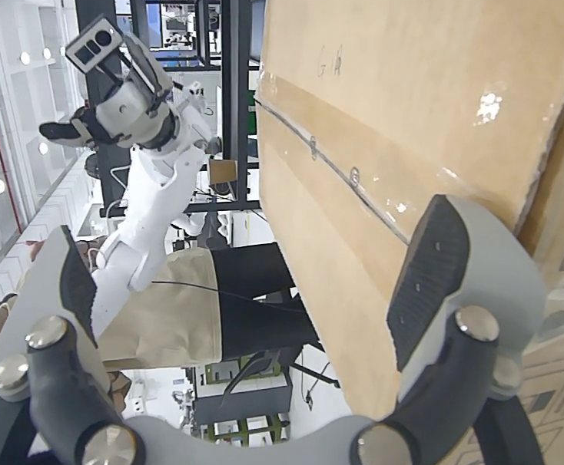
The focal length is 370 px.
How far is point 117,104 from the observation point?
0.38 m

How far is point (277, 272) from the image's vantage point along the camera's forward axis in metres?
1.12

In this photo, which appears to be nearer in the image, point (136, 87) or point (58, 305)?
point (58, 305)

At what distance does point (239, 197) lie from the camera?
920 millimetres

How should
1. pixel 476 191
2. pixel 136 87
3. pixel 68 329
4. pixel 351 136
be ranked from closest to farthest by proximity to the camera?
pixel 68 329 < pixel 476 191 < pixel 351 136 < pixel 136 87

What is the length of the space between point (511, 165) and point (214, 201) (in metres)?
0.90

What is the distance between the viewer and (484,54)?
9.6cm

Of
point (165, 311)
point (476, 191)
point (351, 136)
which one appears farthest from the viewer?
point (165, 311)

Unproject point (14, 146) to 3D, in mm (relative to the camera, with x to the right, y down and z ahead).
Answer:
(-3458, -1044, 4497)

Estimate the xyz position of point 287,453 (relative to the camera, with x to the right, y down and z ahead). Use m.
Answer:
(0.001, 0.033, 0.058)

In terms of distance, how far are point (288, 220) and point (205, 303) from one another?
0.77 metres

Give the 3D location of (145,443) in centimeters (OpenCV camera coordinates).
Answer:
(-2.1, 3.2, 5.9)

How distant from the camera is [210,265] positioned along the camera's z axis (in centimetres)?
102.8

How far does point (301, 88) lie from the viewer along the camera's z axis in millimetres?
240

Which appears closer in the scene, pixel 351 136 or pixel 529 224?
pixel 529 224

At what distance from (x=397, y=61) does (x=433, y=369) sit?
110mm

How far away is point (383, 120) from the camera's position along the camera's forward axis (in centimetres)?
14.9

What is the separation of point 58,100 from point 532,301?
6461 millimetres

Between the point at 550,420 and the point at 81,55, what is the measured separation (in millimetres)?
490

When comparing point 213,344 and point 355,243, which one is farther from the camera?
point 213,344

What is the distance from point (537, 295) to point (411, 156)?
0.07 metres

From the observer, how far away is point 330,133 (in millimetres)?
200

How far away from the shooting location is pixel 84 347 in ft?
0.26
